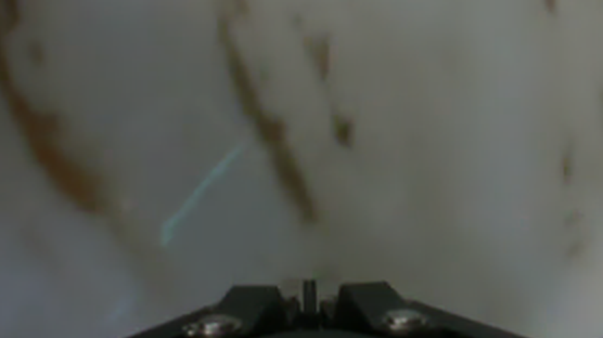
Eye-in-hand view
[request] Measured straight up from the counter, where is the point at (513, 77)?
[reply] Relative to the counter, the height of the point at (513, 77) is 0.000 meters.
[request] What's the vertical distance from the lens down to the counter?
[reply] The camera is 0.332 meters above the counter.
